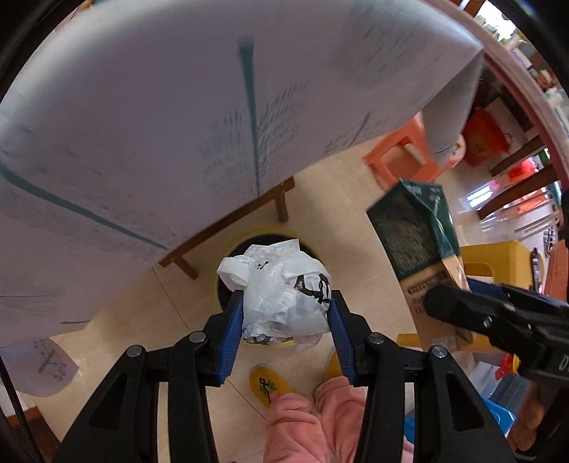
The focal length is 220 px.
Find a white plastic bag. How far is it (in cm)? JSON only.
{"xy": [287, 285], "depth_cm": 10.8}
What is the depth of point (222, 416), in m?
0.541
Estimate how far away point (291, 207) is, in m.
0.715
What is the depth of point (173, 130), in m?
0.066
